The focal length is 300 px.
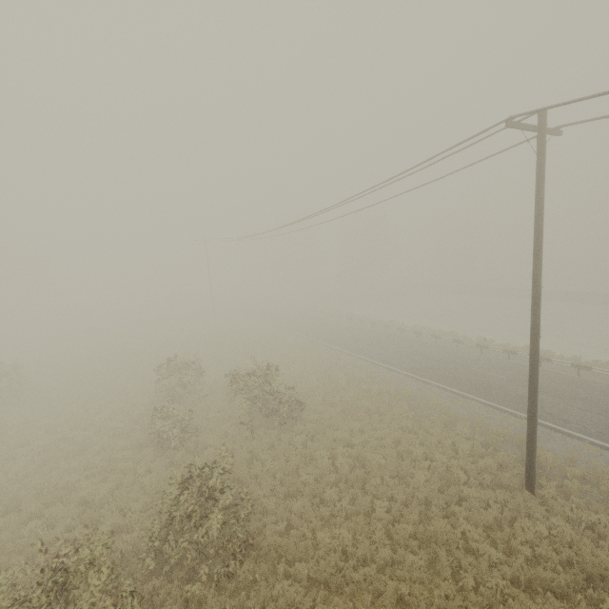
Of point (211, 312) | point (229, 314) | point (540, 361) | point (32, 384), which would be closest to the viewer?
point (540, 361)

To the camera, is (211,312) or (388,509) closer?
(388,509)

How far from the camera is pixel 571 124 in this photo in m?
9.03

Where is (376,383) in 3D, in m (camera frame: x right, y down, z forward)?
(4.82, 5.27, 20.42)

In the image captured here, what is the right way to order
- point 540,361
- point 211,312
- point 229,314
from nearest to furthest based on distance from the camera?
point 540,361
point 229,314
point 211,312

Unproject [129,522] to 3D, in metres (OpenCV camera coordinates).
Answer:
(-6.09, 7.62, 10.62)

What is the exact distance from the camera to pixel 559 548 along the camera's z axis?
867cm

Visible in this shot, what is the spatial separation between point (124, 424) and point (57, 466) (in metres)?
3.26

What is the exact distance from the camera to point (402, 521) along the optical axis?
995 centimetres

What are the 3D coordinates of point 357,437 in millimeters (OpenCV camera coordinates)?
(2466, 6198, 14219)

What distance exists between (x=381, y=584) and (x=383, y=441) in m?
5.96

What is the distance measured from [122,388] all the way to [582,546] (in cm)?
2487

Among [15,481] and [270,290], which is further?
[270,290]

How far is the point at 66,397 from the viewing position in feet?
69.9

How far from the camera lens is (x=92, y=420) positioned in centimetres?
1747

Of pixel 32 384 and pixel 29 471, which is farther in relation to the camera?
pixel 32 384

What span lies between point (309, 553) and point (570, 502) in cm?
876

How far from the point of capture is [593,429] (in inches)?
535

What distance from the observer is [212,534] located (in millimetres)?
8578
